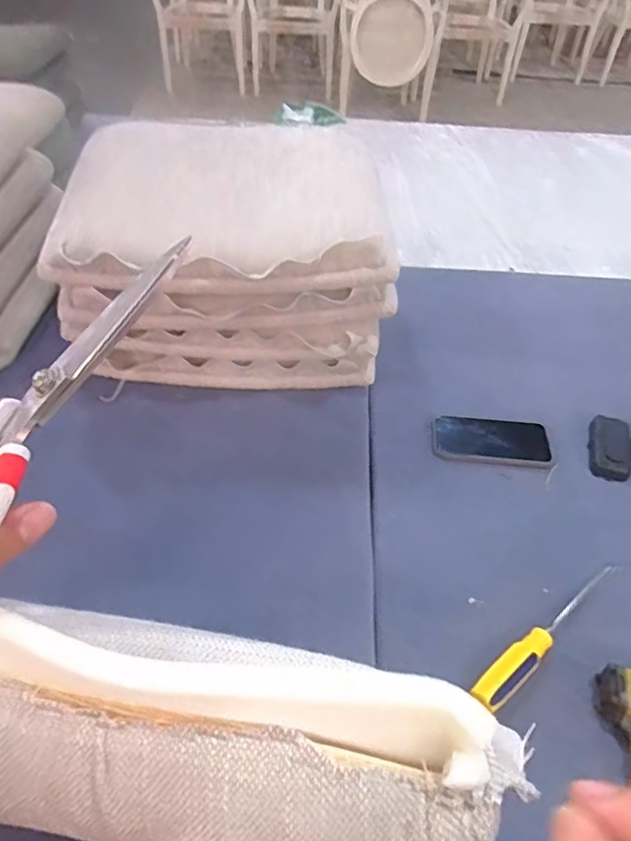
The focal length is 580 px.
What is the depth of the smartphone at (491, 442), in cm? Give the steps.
Edges: (431, 436), (550, 448)
True span across the view ≈ 17.1 cm
Span in pixels = sqrt((550 - 431)^2 + (448 - 436)^2) = 120 px
Depth = focal length * true span / span in pixels = 580 * 17.1 / 120 = 82.7 cm
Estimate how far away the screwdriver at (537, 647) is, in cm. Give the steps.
Edges: (610, 565), (481, 703)
True span across the view ≈ 20.5 cm
Span in pixels = sqrt((610 - 481)^2 + (703 - 565)^2) = 189 px
Depth = focal length * true span / span in pixels = 580 * 20.5 / 189 = 62.9 cm
